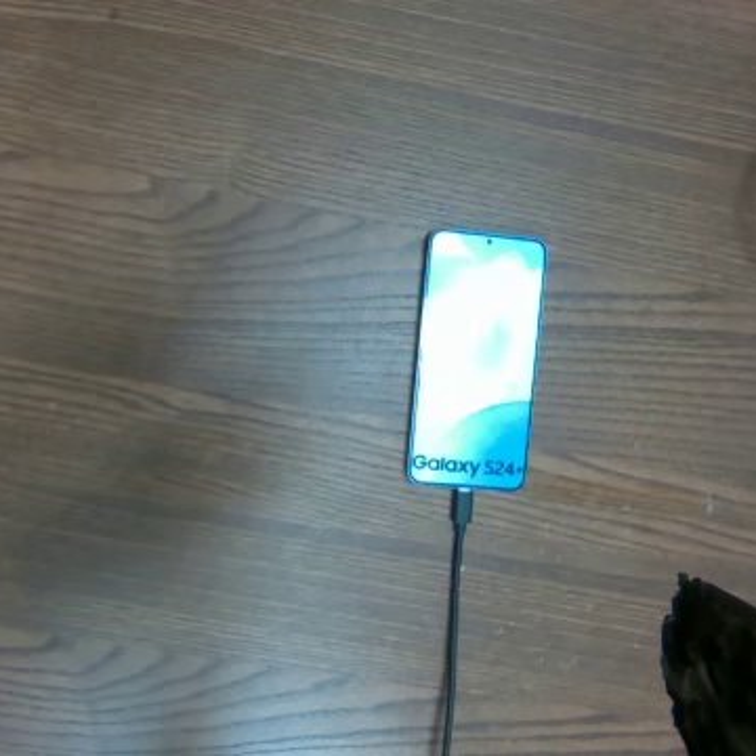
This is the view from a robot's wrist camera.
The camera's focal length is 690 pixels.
left or right from the gripper to the phone at pixel (481, 301): right
the phone at pixel (481, 301) depth along approach from the jaw tips (cm): 32.8
